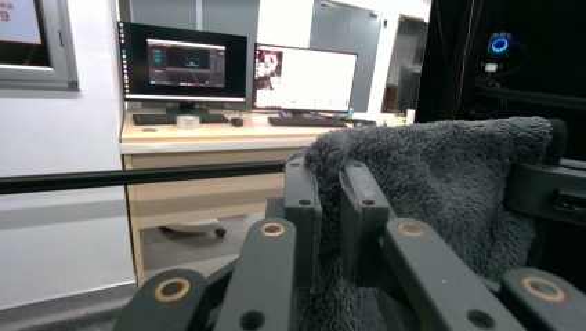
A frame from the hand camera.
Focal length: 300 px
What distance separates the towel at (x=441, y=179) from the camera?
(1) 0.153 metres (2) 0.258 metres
1
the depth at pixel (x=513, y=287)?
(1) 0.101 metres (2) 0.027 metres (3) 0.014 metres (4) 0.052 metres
4
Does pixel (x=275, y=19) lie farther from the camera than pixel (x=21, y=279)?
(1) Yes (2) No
1
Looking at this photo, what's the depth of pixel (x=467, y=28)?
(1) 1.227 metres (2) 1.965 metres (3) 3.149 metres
1
